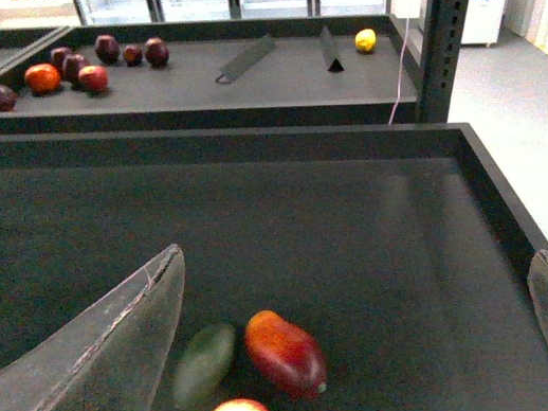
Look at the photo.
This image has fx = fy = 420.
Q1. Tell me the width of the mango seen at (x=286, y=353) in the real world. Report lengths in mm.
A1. 63

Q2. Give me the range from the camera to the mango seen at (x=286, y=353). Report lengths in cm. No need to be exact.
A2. 46

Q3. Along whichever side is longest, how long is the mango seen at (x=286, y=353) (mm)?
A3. 116

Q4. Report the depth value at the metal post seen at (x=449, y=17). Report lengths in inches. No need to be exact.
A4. 29

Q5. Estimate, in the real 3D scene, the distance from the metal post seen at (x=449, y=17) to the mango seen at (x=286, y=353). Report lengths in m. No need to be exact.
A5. 0.61

